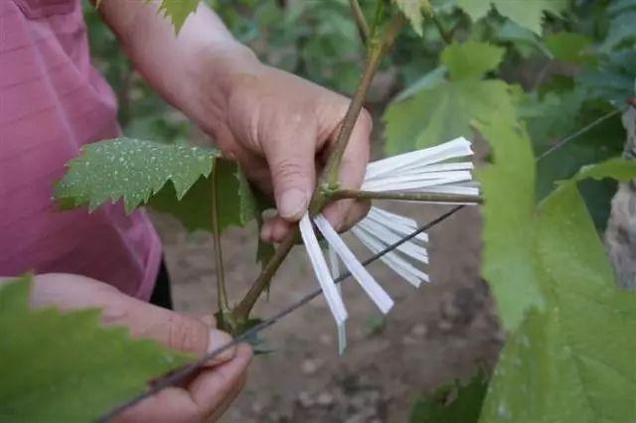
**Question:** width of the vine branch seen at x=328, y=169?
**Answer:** roughly 1.0 centimetres

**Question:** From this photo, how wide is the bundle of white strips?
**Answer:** About 7.7 centimetres.

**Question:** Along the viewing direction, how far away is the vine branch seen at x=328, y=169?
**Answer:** 114.4 centimetres or so.

